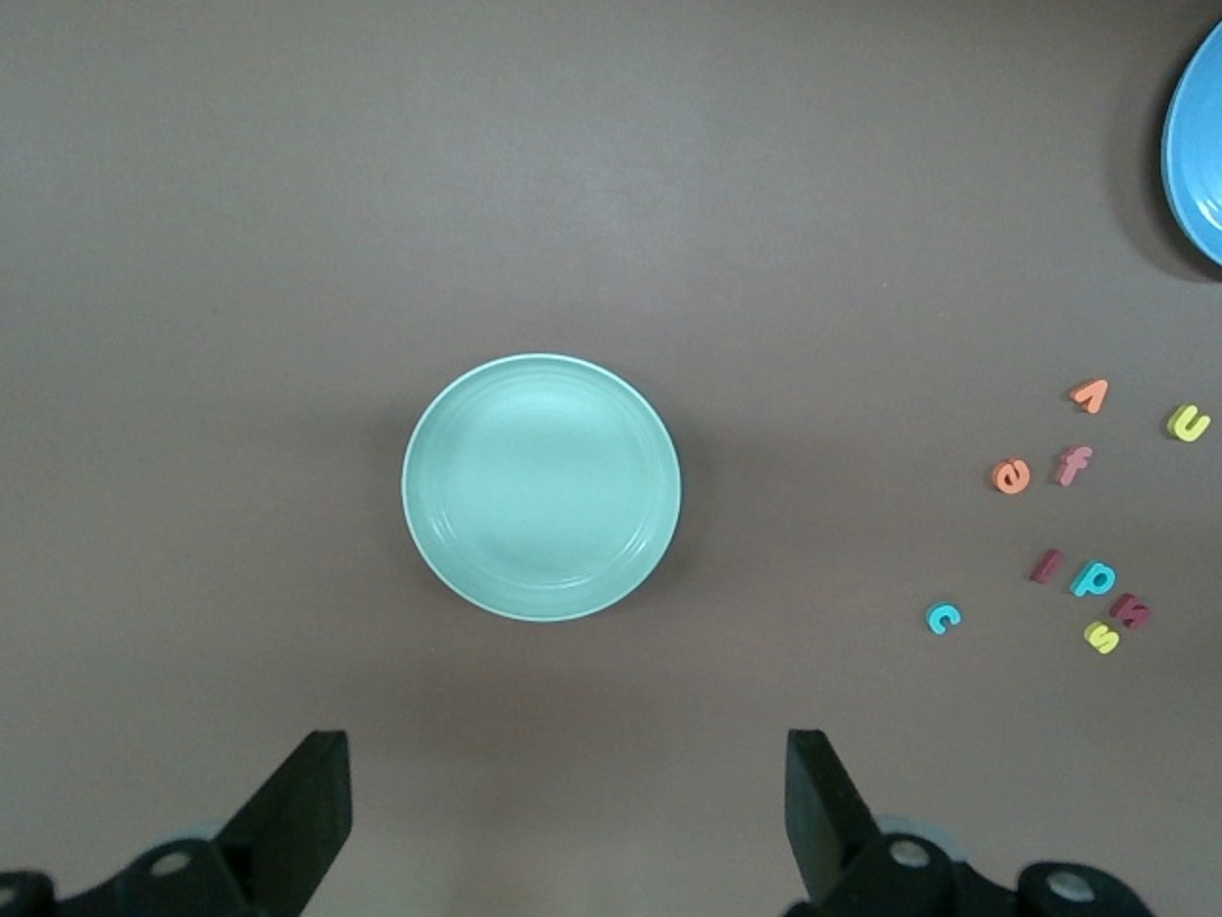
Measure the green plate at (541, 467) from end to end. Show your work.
True size ≈ 19.6 cm
Opposite edges: (403, 487), (680, 487)
Size in the image = 680 - 403 = 277 px
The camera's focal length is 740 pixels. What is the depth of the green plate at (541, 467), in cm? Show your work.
Distance from the camera = focal length × true size / size in the image = 740 × 19.6 / 277 = 52.4 cm
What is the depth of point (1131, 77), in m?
0.503
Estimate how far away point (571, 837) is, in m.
0.621
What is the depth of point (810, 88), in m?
0.495
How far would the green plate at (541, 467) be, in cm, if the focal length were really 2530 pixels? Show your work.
Distance from the camera = focal length × true size / size in the image = 2530 × 19.6 / 277 = 179.0 cm
